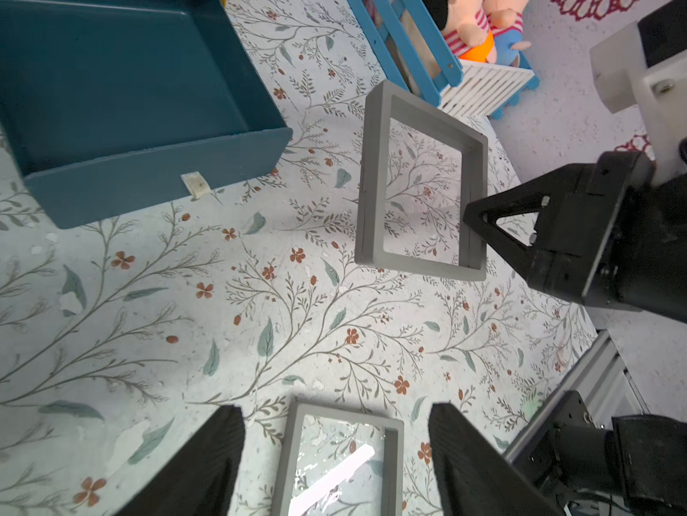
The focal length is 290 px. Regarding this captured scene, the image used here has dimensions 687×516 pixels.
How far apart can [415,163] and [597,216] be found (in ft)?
1.106

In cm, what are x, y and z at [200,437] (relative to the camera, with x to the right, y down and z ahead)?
(-3.7, 4.4, 7.6)

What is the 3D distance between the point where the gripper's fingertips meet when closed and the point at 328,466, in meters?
0.190

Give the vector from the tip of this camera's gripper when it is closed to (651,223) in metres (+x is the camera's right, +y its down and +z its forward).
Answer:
(0.135, -0.064, 0.030)

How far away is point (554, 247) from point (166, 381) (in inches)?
10.15

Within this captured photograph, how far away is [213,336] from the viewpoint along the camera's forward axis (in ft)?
0.772

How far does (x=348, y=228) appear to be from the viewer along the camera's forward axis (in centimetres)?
33.7

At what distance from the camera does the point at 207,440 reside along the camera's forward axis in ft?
0.244

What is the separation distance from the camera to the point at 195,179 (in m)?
0.231

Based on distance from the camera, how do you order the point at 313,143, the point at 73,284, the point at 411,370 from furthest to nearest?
the point at 313,143 > the point at 411,370 > the point at 73,284

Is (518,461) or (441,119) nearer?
(441,119)

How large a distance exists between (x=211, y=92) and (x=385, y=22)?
1.061 feet

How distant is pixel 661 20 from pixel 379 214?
0.530ft

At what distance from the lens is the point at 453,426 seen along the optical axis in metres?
0.079

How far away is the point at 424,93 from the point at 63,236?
18.26 inches

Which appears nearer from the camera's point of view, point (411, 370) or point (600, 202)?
point (600, 202)

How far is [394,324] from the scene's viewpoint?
325mm

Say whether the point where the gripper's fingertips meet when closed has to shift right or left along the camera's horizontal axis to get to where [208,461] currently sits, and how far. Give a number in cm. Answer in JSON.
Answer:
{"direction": "left", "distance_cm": 3.3}

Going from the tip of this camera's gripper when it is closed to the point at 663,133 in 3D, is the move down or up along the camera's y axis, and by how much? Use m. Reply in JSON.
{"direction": "up", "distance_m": 0.105}

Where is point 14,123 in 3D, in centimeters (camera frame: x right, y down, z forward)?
(-24.8, -9.6, 21.5)

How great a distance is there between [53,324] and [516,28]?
72.1 cm

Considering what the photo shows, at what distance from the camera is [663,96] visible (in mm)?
141

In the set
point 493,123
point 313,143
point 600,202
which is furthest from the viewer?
point 493,123

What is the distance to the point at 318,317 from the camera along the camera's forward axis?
0.284 metres

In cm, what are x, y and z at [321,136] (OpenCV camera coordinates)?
(-2.8, -14.4, 36.3)

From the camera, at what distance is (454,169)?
0.488 meters
